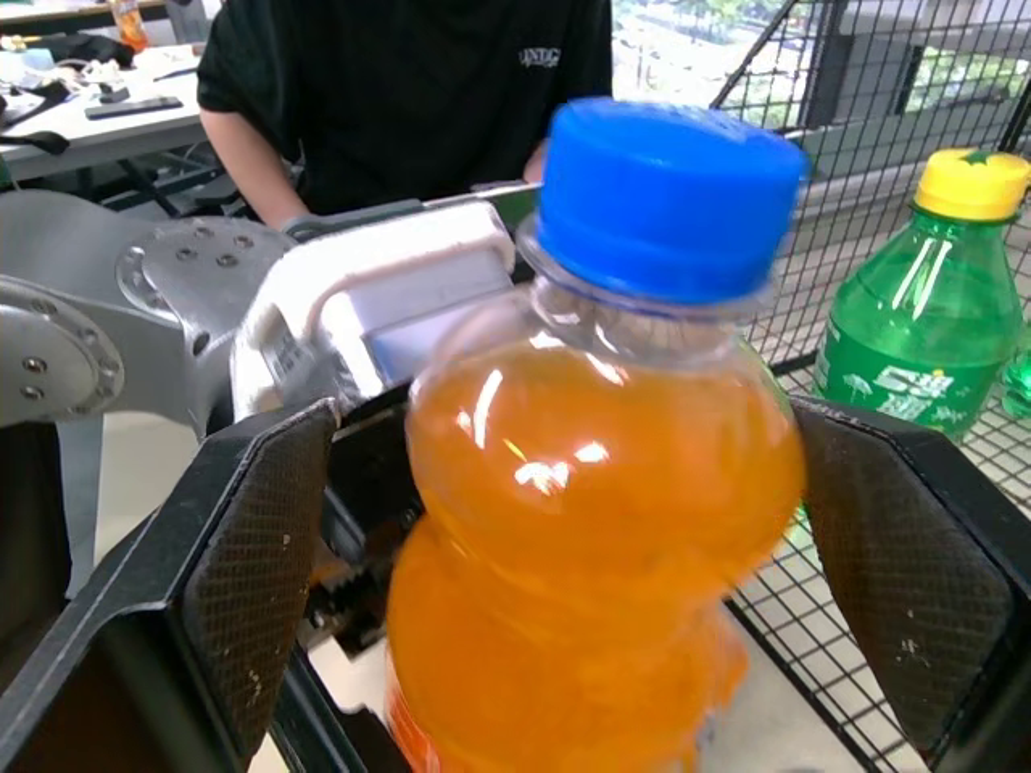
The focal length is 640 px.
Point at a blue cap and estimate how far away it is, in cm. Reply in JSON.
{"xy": [664, 200], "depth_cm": 6.3}
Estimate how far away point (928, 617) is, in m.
0.066
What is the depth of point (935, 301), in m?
0.209
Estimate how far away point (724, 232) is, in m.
0.065
